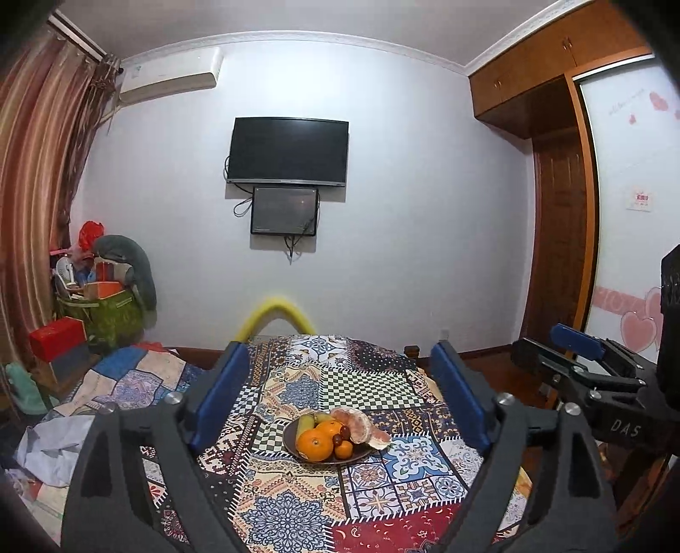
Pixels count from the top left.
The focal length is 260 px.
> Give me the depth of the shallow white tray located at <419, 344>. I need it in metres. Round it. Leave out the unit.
Not in view.
> Find a TV and give the pixel.
<289, 152>
> Next, the distance between point <333, 123> and point <200, 77>. I need it in metres. Round it. Leave out the unit.
1.0
